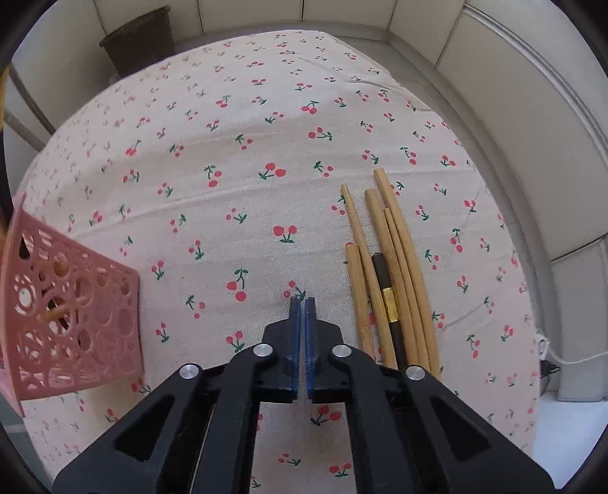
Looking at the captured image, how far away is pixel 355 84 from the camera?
0.603ft

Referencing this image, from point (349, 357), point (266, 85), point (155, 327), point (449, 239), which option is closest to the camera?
point (349, 357)

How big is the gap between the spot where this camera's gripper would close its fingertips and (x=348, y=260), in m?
0.038

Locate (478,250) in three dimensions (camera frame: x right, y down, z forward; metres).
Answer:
(0.135, 0.002, 0.145)

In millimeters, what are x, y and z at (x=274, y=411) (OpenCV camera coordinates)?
(-16, 91, 107)

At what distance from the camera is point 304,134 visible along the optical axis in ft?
0.522

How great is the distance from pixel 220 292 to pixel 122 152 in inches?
6.13

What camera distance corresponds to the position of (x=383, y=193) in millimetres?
149

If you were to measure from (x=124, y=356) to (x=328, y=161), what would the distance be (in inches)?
7.15

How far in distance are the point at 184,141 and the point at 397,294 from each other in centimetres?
18.6

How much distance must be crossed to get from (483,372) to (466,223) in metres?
0.117

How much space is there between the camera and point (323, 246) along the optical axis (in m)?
0.138

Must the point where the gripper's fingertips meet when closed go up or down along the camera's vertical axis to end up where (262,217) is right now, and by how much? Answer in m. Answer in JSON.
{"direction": "up", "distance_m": 0.054}

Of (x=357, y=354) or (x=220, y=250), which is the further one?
(x=220, y=250)

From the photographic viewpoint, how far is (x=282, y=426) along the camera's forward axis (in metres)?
0.104

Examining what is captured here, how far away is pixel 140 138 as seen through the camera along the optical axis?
0.496 feet

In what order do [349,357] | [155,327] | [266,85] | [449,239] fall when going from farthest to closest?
[266,85] → [449,239] → [155,327] → [349,357]

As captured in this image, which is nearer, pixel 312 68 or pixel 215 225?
pixel 215 225

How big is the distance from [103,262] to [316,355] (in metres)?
0.115

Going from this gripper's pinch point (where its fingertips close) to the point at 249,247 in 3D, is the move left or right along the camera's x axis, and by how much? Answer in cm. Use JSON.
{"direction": "left", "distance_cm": 3.2}

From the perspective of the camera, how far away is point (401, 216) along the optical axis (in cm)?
14.2

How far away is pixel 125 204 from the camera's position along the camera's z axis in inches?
5.48

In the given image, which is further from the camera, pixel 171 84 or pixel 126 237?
pixel 171 84

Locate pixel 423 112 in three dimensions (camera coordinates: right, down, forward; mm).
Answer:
(126, -143, 194)

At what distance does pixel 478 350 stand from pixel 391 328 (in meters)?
0.080

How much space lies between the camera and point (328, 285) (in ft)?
0.431

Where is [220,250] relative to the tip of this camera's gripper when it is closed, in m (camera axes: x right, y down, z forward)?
(-0.050, -0.033, 0.003)
